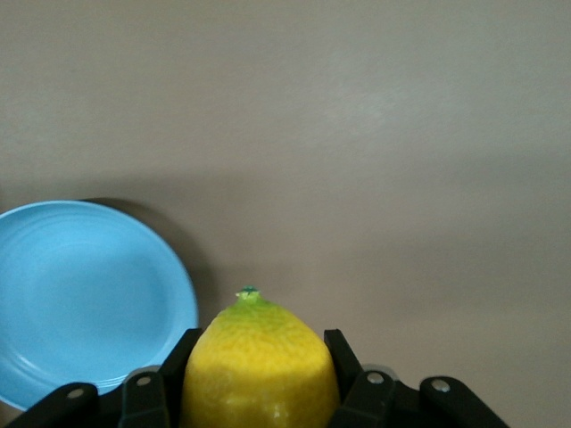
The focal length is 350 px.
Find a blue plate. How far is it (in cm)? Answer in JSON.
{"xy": [98, 300], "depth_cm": 30.4}
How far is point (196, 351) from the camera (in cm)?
12.3
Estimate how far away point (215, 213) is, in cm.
30.7
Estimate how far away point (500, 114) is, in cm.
31.3
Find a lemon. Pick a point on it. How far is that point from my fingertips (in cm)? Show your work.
Where the fingertips would meet: at (264, 341), depth ≈ 16.4 cm
Lemon: at (260, 372), depth ≈ 10.9 cm
Ahead = object depth − fingertip depth = 10.9 − 16.4 = -5.5 cm
Right of the fingertips ≈ 0.2 cm
Down from the fingertips ≈ -1.0 cm
Straight-line distance = √(ahead² + right² + down²) = √((-5.5)² + 0.2² + (-1.0)²) = 5.6 cm
